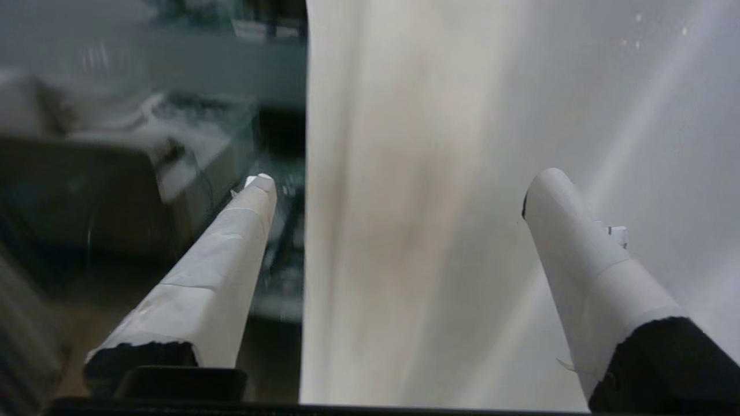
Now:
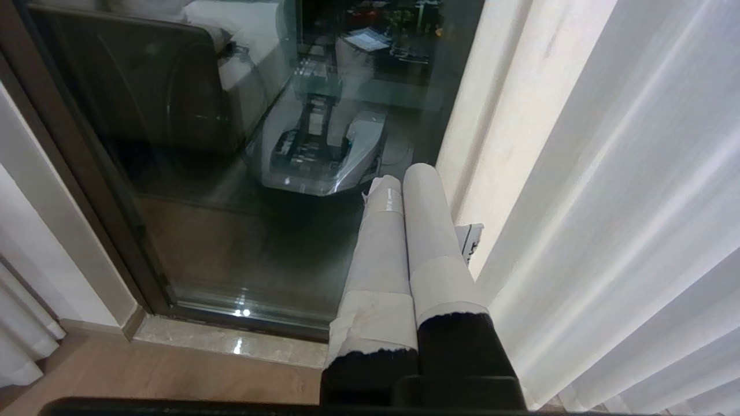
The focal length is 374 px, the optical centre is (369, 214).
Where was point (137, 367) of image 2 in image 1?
out of view
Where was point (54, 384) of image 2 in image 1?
out of view
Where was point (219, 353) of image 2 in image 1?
out of view
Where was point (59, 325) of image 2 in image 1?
out of view
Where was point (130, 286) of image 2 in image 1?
out of view
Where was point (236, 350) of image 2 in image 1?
out of view
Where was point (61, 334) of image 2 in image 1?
out of view
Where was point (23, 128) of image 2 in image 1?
out of view
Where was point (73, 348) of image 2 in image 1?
out of view
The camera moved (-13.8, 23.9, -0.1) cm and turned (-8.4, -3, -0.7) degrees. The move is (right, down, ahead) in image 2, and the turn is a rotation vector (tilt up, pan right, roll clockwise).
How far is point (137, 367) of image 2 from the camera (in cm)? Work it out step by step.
Match in image 1: out of view, so can't triangulate
Estimated depth ≈ 117.1 cm
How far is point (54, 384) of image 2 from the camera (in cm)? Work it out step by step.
Match in image 1: out of view, so can't triangulate
Estimated depth ≈ 112.8 cm
